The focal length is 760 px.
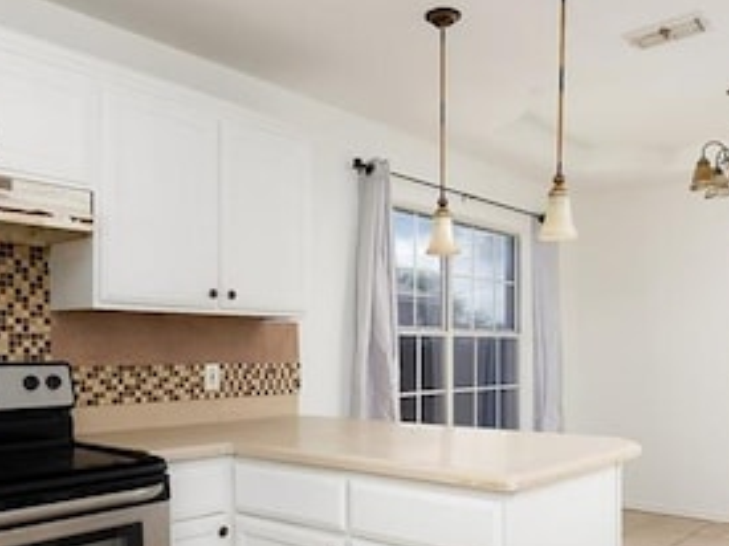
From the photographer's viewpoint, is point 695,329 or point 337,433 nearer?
point 337,433

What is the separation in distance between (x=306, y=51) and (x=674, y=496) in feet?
13.2

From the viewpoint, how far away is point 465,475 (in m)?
1.84

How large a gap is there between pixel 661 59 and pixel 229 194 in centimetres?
197

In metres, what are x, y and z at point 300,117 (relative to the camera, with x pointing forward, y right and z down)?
(3.79, -0.30, -0.72)

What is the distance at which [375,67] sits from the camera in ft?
11.3

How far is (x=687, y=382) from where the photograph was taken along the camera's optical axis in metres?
5.29

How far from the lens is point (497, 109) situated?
157 inches

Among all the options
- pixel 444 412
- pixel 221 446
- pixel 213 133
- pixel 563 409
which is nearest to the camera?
pixel 221 446

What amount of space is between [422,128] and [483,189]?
919 millimetres

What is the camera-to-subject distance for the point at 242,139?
3.01 metres

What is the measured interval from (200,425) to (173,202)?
91cm

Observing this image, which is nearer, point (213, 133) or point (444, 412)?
point (213, 133)

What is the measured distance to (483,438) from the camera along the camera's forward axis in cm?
245

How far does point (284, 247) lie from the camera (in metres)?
3.16

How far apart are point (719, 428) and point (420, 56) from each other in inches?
136

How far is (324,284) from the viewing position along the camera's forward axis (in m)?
3.81

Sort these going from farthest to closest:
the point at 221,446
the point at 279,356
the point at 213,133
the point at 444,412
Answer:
the point at 444,412
the point at 279,356
the point at 213,133
the point at 221,446

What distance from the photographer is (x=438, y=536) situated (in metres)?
1.92

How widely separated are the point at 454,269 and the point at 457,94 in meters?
1.38

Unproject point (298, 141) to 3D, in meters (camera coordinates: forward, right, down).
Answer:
(3.24, -0.27, -0.52)

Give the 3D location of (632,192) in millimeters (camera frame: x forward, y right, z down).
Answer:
(5682, 1978, -571)

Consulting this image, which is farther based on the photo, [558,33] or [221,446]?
[558,33]
